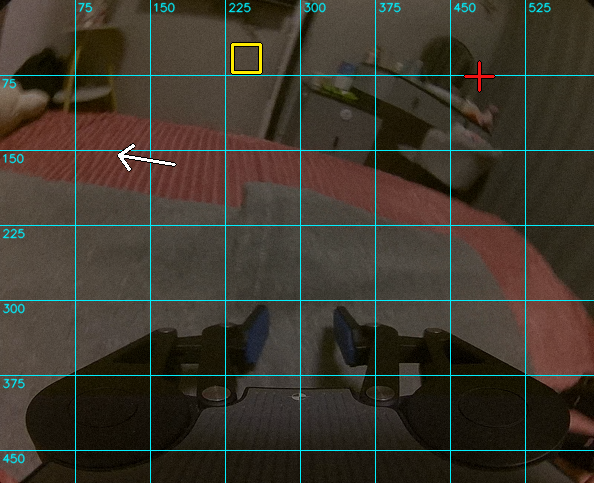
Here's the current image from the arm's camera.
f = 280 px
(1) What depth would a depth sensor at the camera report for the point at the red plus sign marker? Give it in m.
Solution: Close to 1.32 m.
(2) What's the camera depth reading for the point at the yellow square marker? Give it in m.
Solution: 1.36 m, roughly.
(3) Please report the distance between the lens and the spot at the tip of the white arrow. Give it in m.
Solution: Its depth is about 0.28 m.
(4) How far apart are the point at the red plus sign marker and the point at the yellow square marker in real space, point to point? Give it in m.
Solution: Close to 1.56 m.
